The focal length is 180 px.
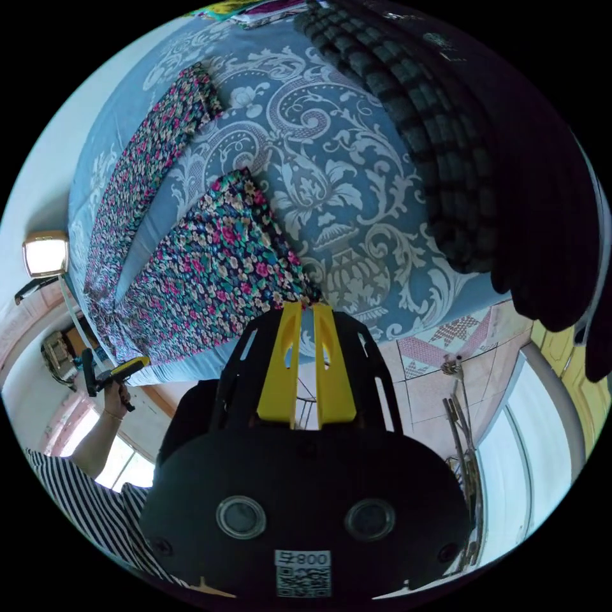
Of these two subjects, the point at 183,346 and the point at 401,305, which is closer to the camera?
the point at 401,305

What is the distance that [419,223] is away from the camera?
119 millimetres

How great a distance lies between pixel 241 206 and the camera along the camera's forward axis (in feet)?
0.442

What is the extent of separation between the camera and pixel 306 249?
152mm

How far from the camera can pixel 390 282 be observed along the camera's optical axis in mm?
147

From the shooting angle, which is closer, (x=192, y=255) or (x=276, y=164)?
(x=276, y=164)

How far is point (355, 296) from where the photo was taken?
16.1 centimetres

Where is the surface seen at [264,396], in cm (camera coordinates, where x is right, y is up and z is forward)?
(-1.7, -3.3, 6.4)

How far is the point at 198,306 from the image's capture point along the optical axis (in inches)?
8.33

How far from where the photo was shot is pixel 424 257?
0.130 meters

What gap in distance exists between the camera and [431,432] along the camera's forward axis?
107.2 cm

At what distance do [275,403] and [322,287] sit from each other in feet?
0.396

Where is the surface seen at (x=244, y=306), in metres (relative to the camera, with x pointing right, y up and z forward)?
(-0.069, 0.005, 0.189)

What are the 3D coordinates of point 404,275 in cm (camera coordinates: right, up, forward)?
(8.5, 3.1, 14.1)

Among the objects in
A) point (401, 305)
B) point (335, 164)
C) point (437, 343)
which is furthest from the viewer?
point (437, 343)

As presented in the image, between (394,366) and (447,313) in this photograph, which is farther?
(394,366)

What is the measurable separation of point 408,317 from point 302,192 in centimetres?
15.0

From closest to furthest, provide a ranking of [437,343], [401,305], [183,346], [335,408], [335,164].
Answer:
[335,408]
[335,164]
[401,305]
[183,346]
[437,343]

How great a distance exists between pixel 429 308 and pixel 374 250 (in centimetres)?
7.8

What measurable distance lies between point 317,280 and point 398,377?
0.898m

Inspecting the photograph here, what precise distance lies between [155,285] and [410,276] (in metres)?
0.345

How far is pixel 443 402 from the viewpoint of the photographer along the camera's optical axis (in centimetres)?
83.4

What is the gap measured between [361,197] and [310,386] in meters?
1.048
